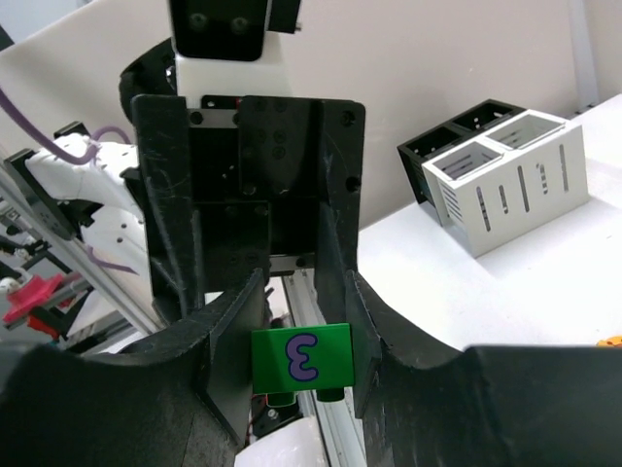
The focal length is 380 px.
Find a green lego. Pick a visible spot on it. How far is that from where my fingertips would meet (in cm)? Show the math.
Where the fingertips would meet: at (304, 279), depth ~ 14.9 cm
Green lego: at (300, 357), depth ~ 11.9 cm
Ahead = object depth - fingertip depth = 11.9 - 14.9 = -3.0 cm
Right of the fingertips ~ 0.0 cm
Down from the fingertips ~ 2.0 cm
Total distance = sqrt(ahead**2 + right**2 + down**2) = sqrt((-3.0)**2 + 0.0**2 + 2.0**2) = 3.6 cm
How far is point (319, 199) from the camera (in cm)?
19.2
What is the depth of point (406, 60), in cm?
70.1
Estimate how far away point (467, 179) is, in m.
0.51
